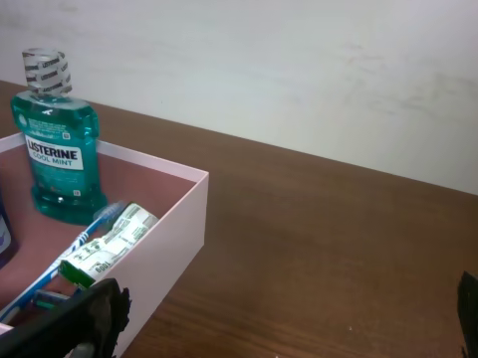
* **jaw tip to the blue mouthwash bottle at [56, 118] distance:** 11 in
* **fingertips → the toothpaste tube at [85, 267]:** 9 in
* **remaining stroke from the jaw tips to the blue toothbrush:** 9 in
* **required lateral move for the blue toothbrush:** left
